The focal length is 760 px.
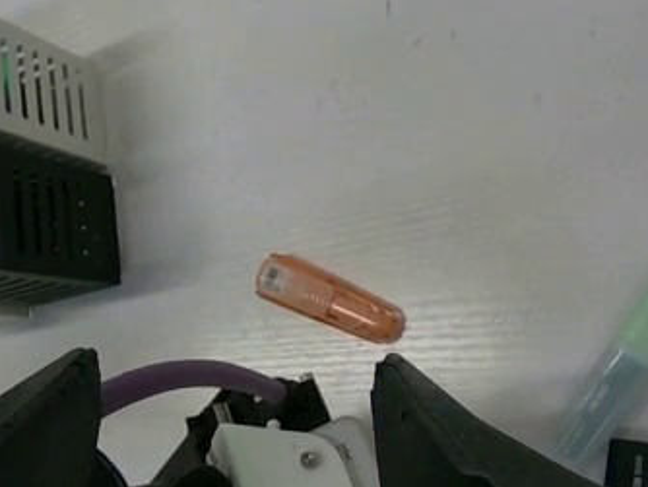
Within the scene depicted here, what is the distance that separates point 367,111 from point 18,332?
0.952ft

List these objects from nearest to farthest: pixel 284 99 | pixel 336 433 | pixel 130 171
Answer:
pixel 336 433 → pixel 284 99 → pixel 130 171

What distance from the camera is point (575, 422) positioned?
0.358 meters

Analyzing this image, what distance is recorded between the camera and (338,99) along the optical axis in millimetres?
441

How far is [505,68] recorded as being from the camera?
402 millimetres

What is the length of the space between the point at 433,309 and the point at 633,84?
0.144 m

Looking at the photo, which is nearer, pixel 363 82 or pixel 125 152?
pixel 363 82

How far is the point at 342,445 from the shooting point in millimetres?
242

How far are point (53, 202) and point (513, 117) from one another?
264 millimetres

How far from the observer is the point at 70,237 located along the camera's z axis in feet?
1.482

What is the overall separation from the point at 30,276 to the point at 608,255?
303mm

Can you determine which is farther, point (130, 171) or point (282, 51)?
point (130, 171)

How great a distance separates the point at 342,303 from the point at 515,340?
3.54 inches

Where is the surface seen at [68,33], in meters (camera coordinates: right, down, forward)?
(-0.184, -0.151, 0.539)

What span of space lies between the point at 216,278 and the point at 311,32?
0.157 metres

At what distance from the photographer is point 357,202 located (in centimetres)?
42.7

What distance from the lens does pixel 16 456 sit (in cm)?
9.7

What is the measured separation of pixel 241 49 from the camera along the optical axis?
47.4 centimetres

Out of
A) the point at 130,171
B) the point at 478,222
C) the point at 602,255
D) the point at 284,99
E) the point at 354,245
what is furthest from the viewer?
the point at 130,171

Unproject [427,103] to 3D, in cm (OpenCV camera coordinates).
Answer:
(5.5, -7.5, 41.7)

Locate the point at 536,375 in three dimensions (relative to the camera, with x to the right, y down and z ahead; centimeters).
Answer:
(10.2, 6.4, 37.5)

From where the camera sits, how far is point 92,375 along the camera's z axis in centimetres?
14.0
